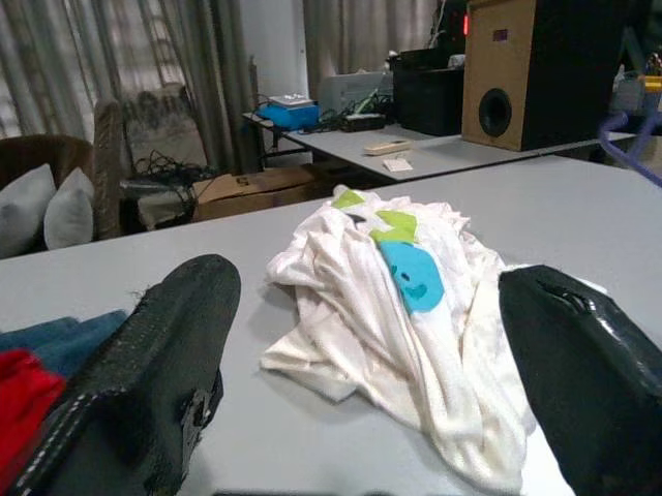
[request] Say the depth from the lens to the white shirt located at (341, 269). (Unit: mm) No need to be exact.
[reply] 371 mm
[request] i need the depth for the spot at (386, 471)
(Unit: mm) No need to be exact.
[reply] 262 mm
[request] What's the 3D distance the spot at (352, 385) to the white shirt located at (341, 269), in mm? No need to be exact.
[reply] 102 mm
